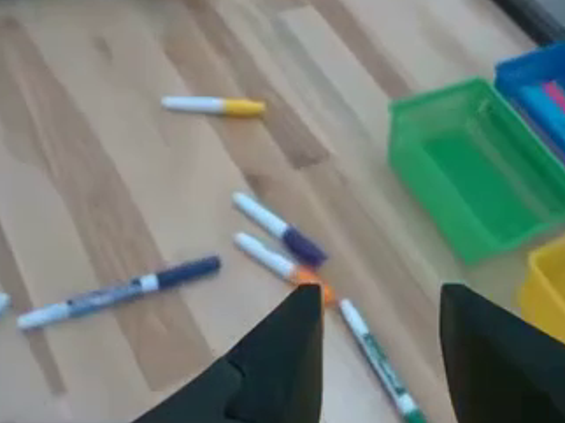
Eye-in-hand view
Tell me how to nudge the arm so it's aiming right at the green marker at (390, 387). right 0.034 meters, then down 0.200 meters
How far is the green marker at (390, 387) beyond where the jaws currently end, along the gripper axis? 0.227 meters
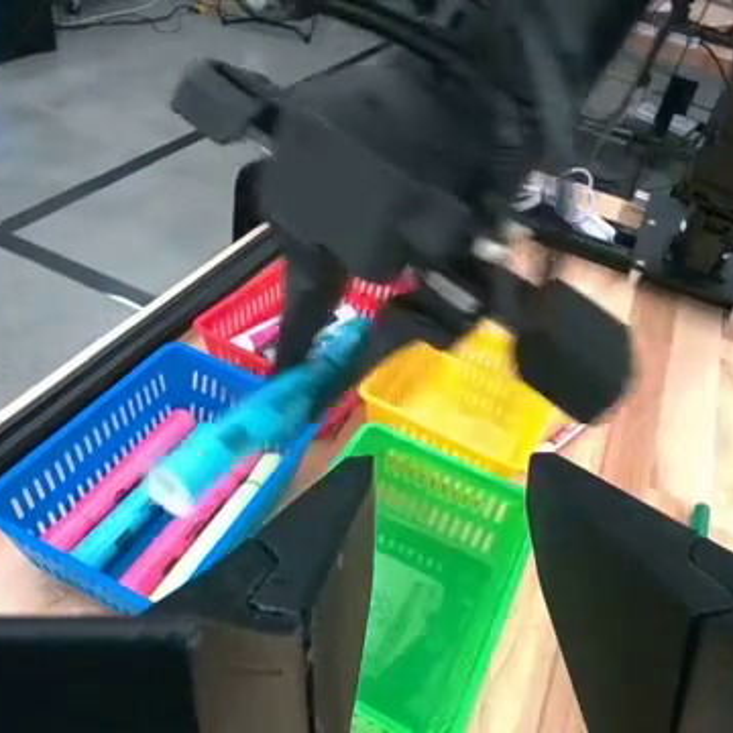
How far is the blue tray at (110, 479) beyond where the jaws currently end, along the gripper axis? 0.234 meters
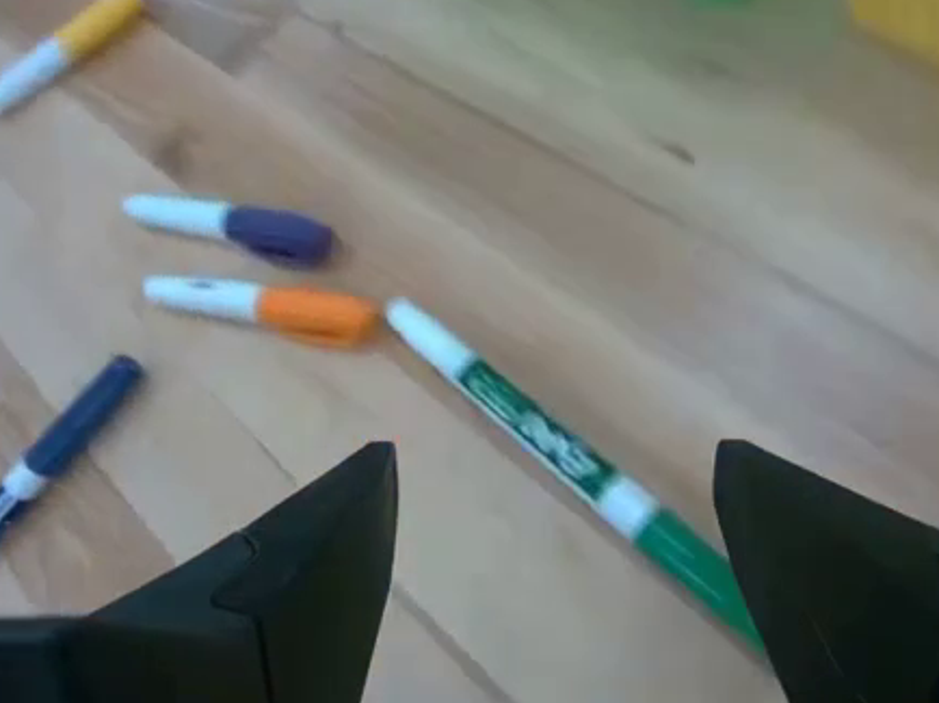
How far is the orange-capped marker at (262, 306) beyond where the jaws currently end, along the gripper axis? 0.106 meters
